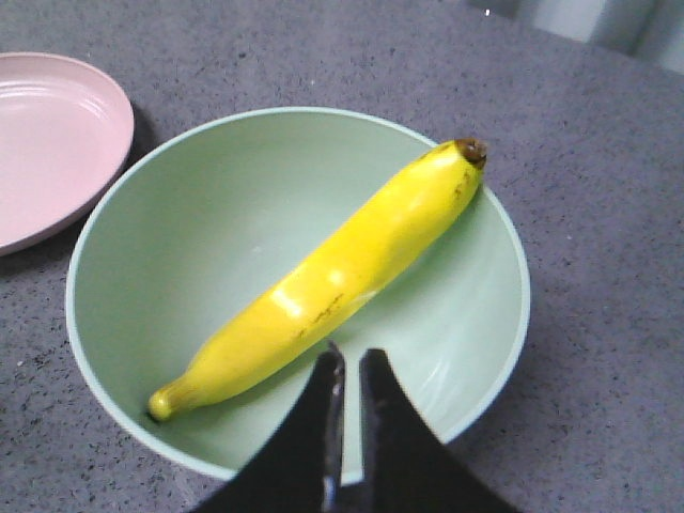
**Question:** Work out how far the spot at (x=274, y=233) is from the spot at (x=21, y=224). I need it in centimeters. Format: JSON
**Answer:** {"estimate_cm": 16.9}

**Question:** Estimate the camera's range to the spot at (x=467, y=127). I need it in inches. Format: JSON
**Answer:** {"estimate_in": 17.2}

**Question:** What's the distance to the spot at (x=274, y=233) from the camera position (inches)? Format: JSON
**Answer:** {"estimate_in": 12.7}

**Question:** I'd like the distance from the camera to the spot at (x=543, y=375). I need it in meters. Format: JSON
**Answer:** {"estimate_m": 0.306}

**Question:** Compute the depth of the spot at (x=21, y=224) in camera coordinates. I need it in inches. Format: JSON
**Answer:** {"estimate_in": 13.6}

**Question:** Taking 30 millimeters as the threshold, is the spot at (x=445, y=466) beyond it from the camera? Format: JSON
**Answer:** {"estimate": true}

